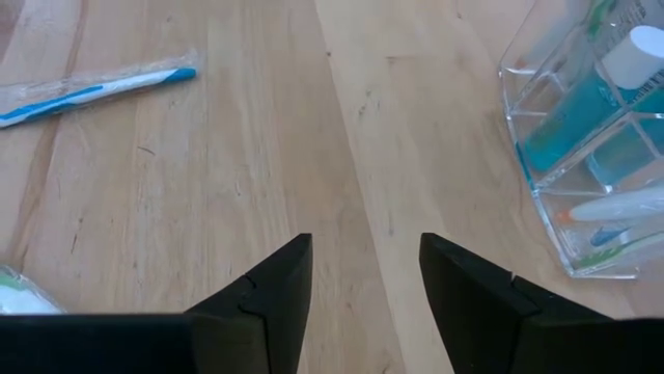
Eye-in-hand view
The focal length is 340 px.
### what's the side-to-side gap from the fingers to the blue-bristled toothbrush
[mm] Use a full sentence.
Seen from the wrist camera, the blue-bristled toothbrush is offset from the fingertips by 200 mm left.

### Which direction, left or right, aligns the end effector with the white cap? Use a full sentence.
With respect to the fingers, the white cap is located on the right.

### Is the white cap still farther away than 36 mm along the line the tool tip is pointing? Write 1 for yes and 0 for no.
1

